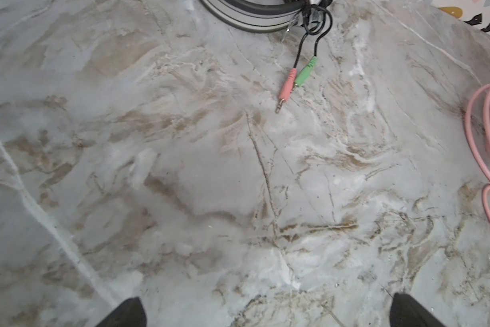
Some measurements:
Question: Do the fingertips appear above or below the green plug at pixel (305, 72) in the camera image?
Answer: Below

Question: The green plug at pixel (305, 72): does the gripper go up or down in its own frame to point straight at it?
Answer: Up

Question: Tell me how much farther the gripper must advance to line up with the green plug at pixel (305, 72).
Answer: 214 millimetres

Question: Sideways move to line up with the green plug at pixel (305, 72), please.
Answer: Right: 39 millimetres

